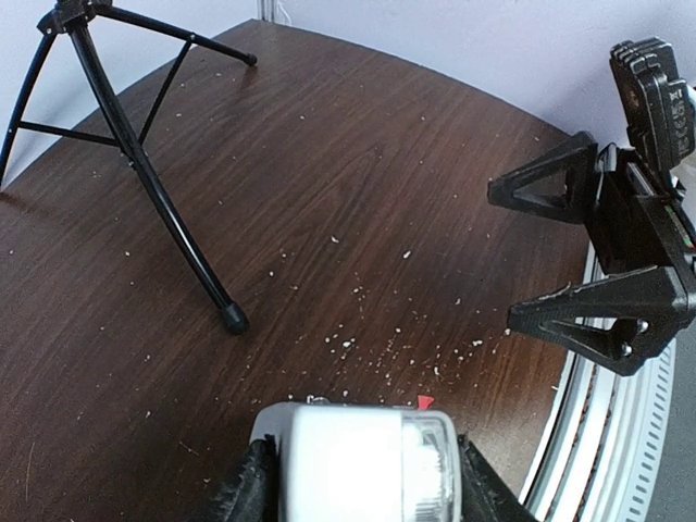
[request] Measure how far the spot at pixel (x=524, y=361) and the spot at pixel (x=622, y=470) are from each other. (Unit: cm)
[reply] Roughly 14.9 cm.
[request] Checking: how far is the spot at pixel (x=65, y=265) from my camera right now (cm)?
[reply] Roughly 29.5 cm.
[request] The spot at pixel (x=624, y=435) or the spot at pixel (x=524, y=107): which one is nearer the camera?
[reply] The spot at pixel (x=624, y=435).
[request] How far apart are the spot at pixel (x=77, y=400) and the spot at pixel (x=65, y=265) in real space, point to point (cm)?
[reply] Roughly 14.6 cm.
[request] what is distance of the spot at pixel (x=524, y=361) to the camera
(Unit: cm)
[reply] Roughly 29.3 cm.
[request] The spot at pixel (x=281, y=57) vs the spot at pixel (x=77, y=400): how much deeper into the scene is the first (cm)?
[reply] Roughly 28.6 cm.
